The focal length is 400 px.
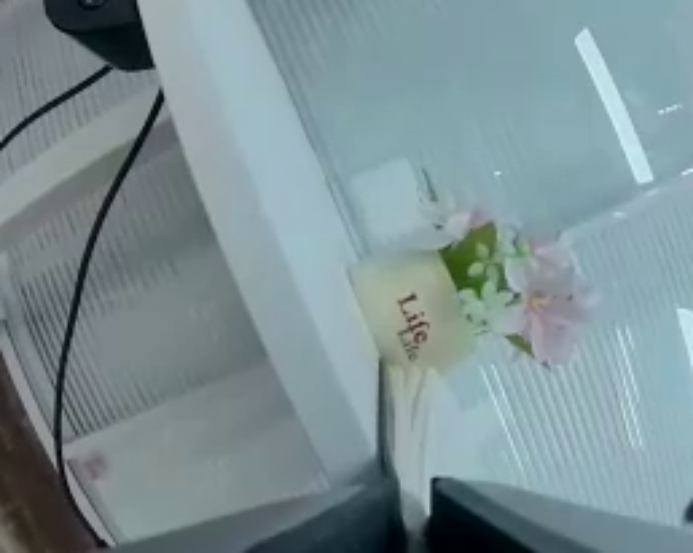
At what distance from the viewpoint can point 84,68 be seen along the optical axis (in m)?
0.73

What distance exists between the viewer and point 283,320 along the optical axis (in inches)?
4.80

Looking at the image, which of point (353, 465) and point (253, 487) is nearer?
point (353, 465)

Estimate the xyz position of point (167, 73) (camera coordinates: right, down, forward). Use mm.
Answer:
(-59, -65, 120)

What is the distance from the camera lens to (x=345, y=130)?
0.74 m

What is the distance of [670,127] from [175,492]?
1.35 m

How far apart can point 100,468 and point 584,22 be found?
144.6cm

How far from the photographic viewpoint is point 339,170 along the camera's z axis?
0.75 metres

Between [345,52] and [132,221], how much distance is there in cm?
53.1

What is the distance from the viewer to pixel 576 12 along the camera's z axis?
0.69 m

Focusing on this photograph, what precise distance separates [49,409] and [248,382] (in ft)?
1.65

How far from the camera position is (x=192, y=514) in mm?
804

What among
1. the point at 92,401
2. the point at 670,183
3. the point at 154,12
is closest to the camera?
the point at 154,12

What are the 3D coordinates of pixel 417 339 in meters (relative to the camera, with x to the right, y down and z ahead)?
(0.055, 0.050, 0.310)

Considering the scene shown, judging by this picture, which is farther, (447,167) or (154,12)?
(447,167)

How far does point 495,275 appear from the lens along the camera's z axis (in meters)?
0.26

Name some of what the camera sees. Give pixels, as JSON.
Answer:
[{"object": "white desk", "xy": [229, 79]}]

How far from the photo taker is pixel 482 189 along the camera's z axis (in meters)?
0.73
